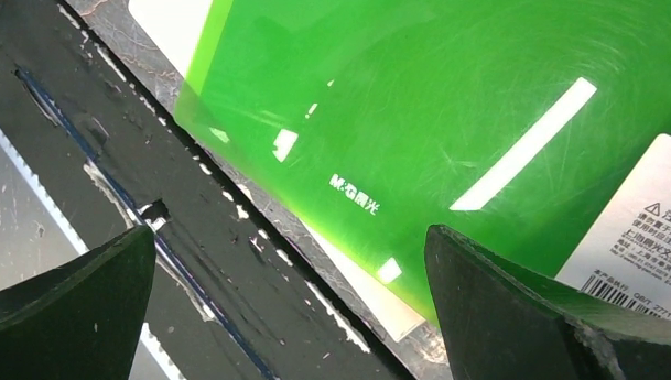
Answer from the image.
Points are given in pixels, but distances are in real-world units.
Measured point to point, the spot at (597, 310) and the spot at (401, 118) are 0.116 m apart.
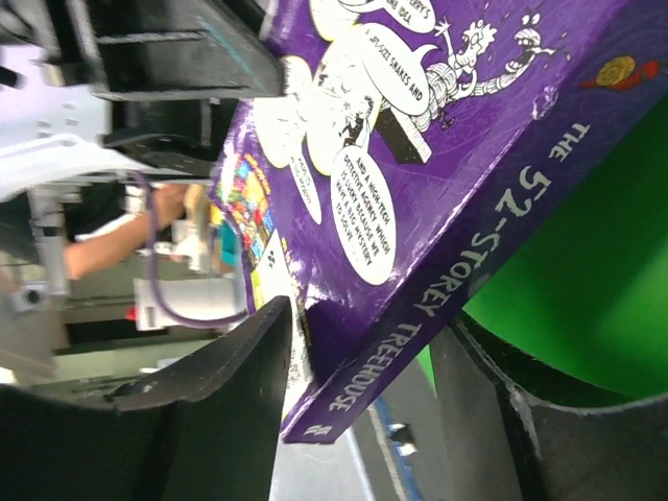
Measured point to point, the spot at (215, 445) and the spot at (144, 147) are 0.364 m apart.
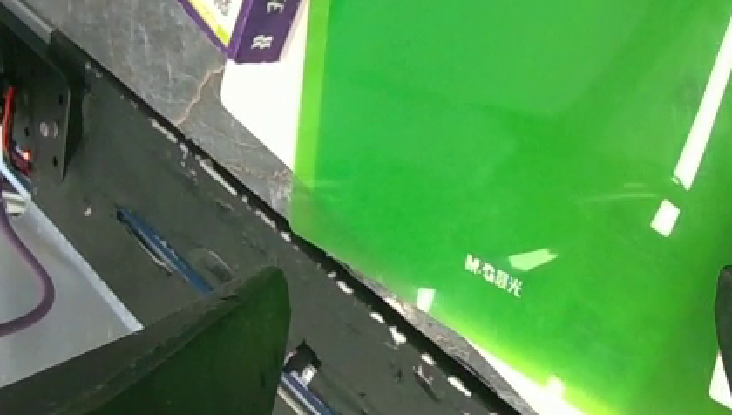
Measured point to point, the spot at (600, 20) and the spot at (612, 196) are 0.047 m apart.
